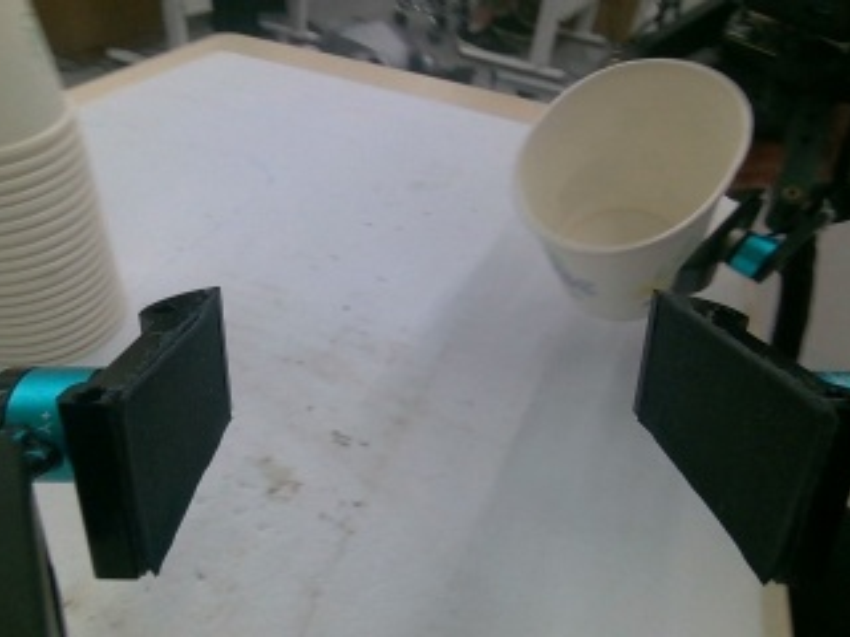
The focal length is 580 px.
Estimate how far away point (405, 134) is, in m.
0.474
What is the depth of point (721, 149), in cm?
20.2
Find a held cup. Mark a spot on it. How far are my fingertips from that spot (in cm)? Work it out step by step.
Where the fingertips would meet: at (431, 355), depth ≈ 11.4 cm
Held cup: at (630, 187), depth ≈ 23.6 cm
Forward = object depth − fingertip depth = 23.6 − 11.4 = 12.2 cm
Right of the fingertips ≈ 9.2 cm
Down from the fingertips ≈ -6.1 cm
Total distance = √(forward² + right² + down²) = √(12.2² + 9.2² + (-6.1)²) = 16.5 cm
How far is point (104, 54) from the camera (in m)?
2.286
